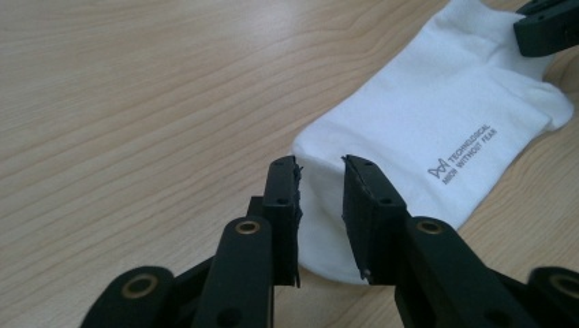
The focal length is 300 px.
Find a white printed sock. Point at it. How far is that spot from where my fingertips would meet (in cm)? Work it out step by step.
Where the fingertips would meet: pixel (316, 181), depth ≈ 11.2 cm
White printed sock: pixel (441, 119), depth ≈ 15.0 cm
Ahead = object depth - fingertip depth = 15.0 - 11.2 = 3.8 cm
Right of the fingertips ≈ 6.8 cm
Down from the fingertips ≈ -2.9 cm
Straight-line distance = √(ahead² + right² + down²) = √(3.8² + 6.8² + (-2.9)²) = 8.3 cm
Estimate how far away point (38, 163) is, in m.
0.138
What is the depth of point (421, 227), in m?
0.068
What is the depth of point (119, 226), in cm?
12.6
